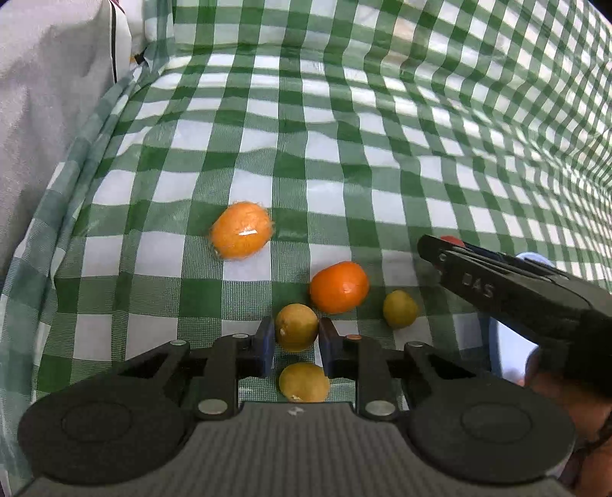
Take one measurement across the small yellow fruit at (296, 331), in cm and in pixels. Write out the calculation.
Physical span: about 2.6 cm
Edge pixels: (295, 303), (298, 352)
Span in pixels = sqrt((298 - 295)^2 + (352 - 303)^2) = 49 px
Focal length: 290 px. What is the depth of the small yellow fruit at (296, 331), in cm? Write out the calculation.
Distance from the camera = focal length * physical span / span in pixels = 290 * 2.6 / 49 = 15.4 cm
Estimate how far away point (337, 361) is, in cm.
9.9
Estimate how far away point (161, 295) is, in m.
0.169
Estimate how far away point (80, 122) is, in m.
0.182
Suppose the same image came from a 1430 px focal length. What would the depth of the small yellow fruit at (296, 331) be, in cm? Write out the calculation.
Distance from the camera = focal length * physical span / span in pixels = 1430 * 2.6 / 49 = 75.9 cm
